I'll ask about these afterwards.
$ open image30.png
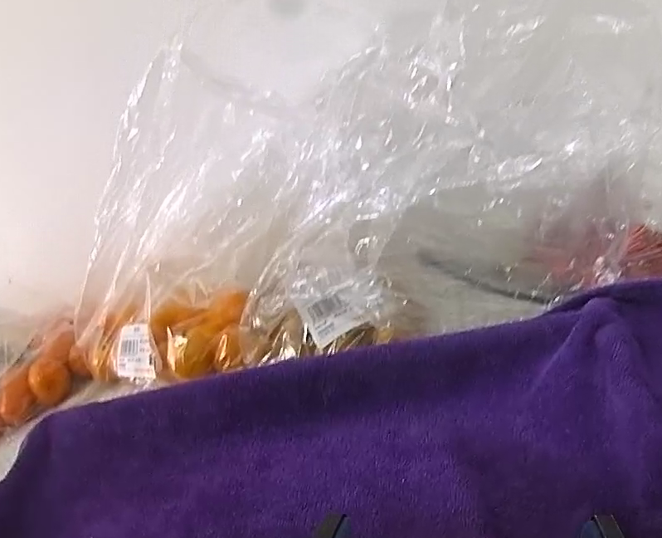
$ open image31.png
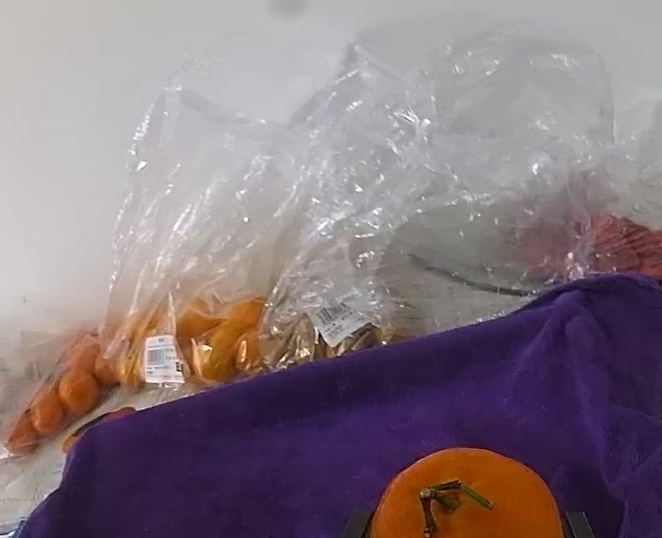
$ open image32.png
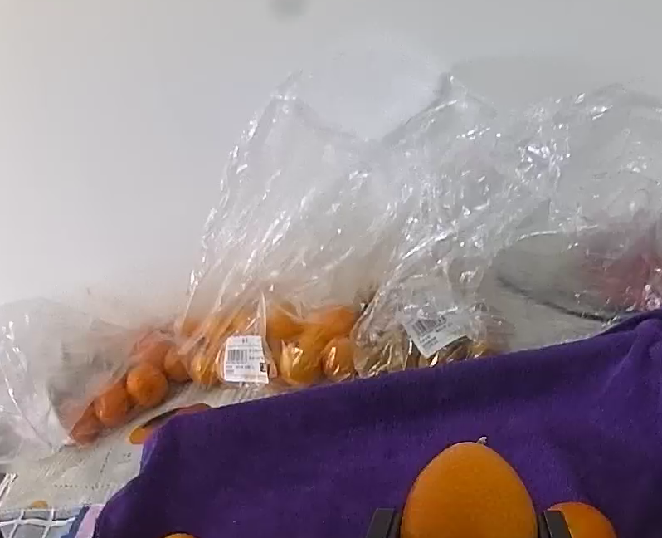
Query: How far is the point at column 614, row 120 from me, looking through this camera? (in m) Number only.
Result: 0.208
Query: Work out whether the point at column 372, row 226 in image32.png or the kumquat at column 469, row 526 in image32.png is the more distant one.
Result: point at column 372, row 226 in image32.png
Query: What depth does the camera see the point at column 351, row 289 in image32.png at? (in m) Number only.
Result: 0.407
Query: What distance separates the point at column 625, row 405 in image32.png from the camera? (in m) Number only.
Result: 0.238
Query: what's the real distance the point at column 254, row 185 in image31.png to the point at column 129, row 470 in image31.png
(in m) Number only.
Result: 0.214
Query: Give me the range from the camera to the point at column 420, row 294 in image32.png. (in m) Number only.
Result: 0.338
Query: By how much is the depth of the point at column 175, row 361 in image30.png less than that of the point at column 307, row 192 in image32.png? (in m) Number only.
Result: 0.080
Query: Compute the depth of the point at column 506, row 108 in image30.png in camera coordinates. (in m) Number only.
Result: 0.199
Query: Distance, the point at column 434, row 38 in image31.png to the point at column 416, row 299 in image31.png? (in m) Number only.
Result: 0.210
